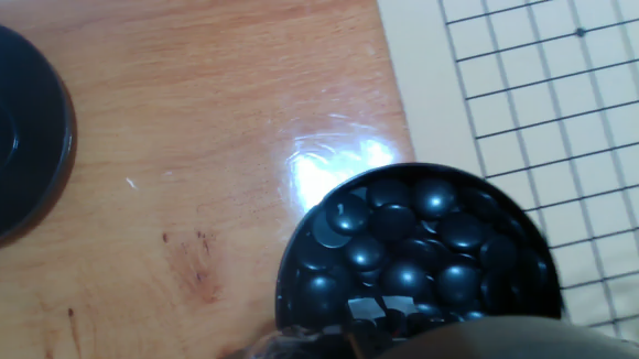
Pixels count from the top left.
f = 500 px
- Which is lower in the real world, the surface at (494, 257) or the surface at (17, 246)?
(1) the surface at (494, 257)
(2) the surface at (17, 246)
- (2) the surface at (17, 246)
